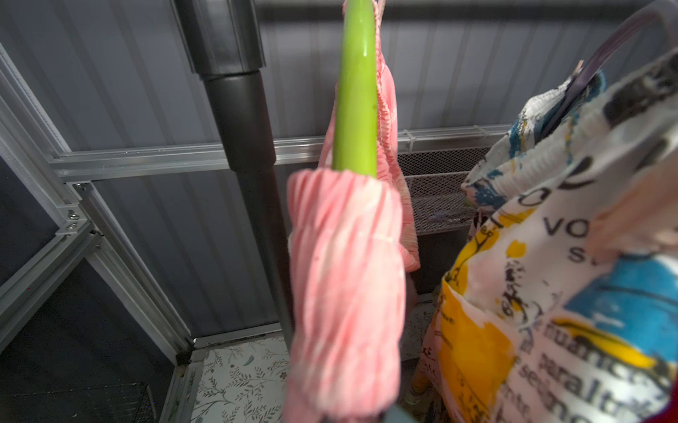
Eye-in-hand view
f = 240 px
**Question:** Say how far the surface at (402, 58) is from the surface at (193, 53). Answer in a sentence.
**Answer:** The distance is about 338 millimetres.

**Question:** From the surface at (610, 20), how far is the surface at (71, 142)? Tell me briefly.
**Answer:** Best guess: 831 millimetres.

**Question:** Could you tell me how far apart the surface at (228, 99) and the surface at (131, 149) really are? Answer in a sentence.
**Answer:** I'd say 356 millimetres.

**Question:** Need depth of the surface at (71, 142) from the camera. Tell me briefly.
**Answer:** Estimated at 330 millimetres.

**Question:** How far does the camera sit from the surface at (228, 99)? Answer in a sentence.
**Answer:** The camera is 102 millimetres from the surface at (228, 99).

**Question:** I want the one farther from the camera, the surface at (258, 62) or the surface at (131, 149). Tell me briefly.
**Answer:** The surface at (131, 149), by depth.

**Question:** Tell me whether the surface at (193, 53) is closer to the camera than the surface at (402, 58).
**Answer:** Yes

**Question:** distance camera the surface at (610, 20)
Tell me briefly.
**Answer:** Looks like 380 millimetres.

